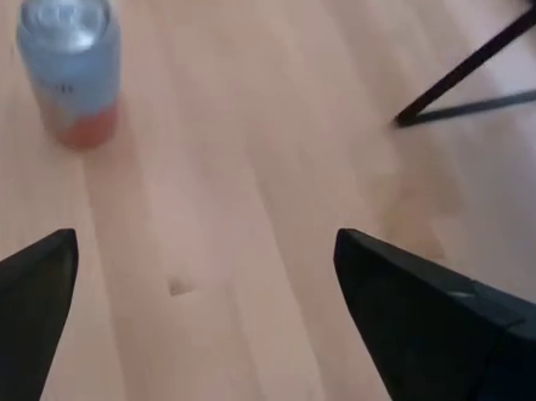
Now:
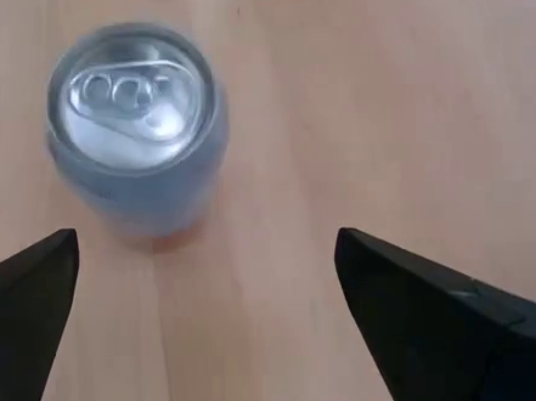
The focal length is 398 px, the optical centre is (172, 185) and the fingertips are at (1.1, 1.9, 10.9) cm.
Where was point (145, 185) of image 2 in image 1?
[73, 63]
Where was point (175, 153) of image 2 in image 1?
[90, 43]
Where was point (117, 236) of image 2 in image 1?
[54, 131]
